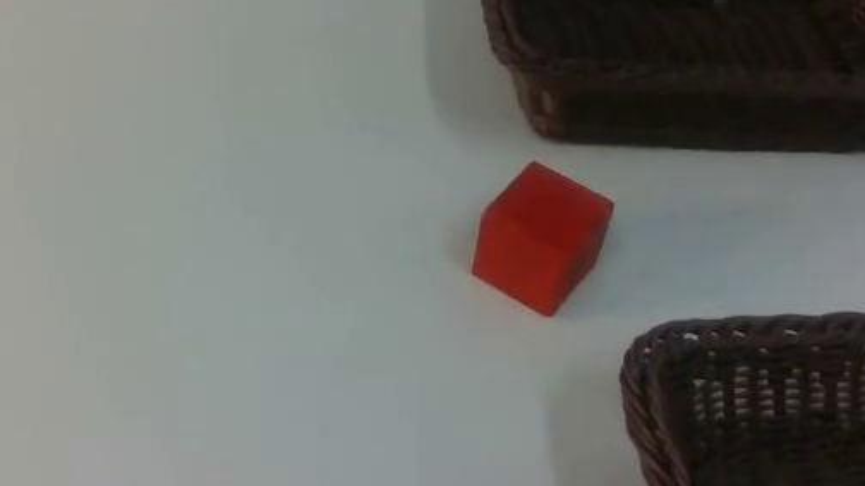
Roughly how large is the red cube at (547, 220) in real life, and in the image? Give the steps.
Physical span ≈ 6.6 cm
Endpoints: (508, 295), (569, 179)
Span in the image = √((569 − 508)² + (295 − 179)²) = 131 px
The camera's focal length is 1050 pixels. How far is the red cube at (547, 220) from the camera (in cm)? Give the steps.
Distance from the camera = focal length × physical span ÷ span in the image = 1050 × 6.6 ÷ 131 = 52.9 cm
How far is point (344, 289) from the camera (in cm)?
55.0
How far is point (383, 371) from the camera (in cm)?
51.7
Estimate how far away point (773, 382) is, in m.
0.47
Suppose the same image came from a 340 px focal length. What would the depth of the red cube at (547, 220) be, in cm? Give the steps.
Distance from the camera = focal length × physical span ÷ span in the image = 340 × 6.6 ÷ 131 = 17.1 cm
